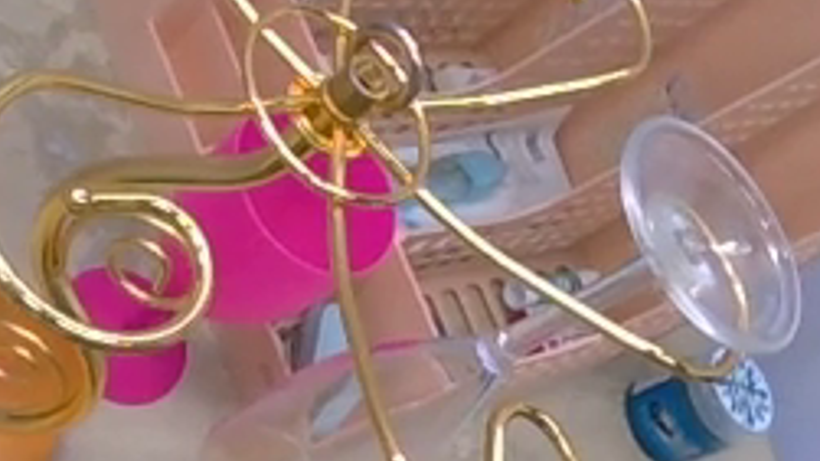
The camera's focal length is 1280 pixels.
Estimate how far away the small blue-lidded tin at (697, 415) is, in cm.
81.5
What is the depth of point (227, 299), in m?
0.548
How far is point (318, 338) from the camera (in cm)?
65.6
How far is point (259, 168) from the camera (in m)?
0.326
